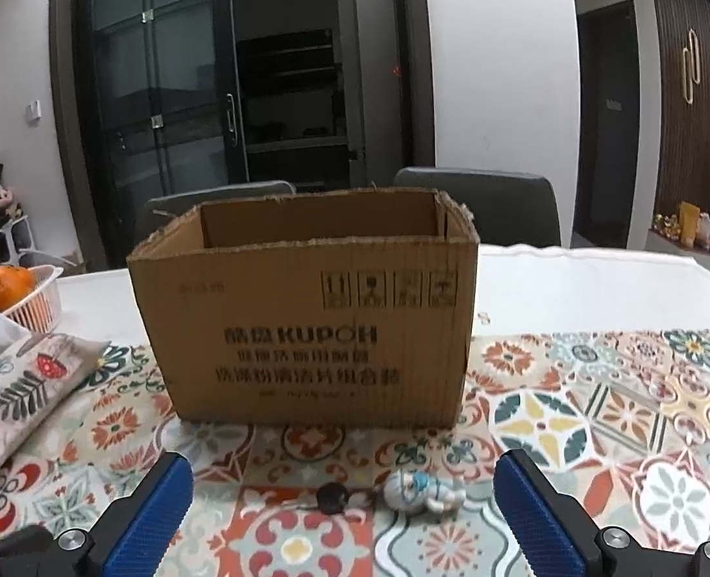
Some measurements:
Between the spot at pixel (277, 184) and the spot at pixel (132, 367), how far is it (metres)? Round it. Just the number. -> 0.47
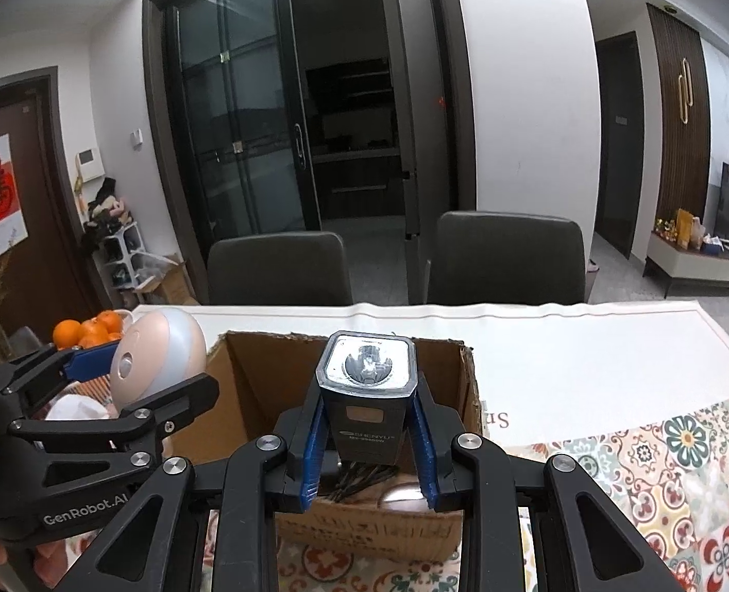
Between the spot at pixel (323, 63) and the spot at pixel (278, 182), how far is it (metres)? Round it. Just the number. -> 2.14
